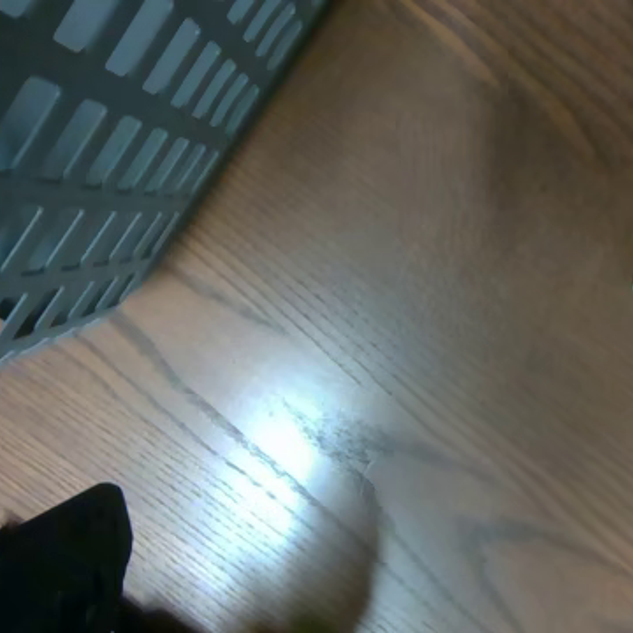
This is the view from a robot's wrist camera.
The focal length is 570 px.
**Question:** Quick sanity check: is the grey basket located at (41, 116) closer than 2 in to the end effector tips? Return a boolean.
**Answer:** False

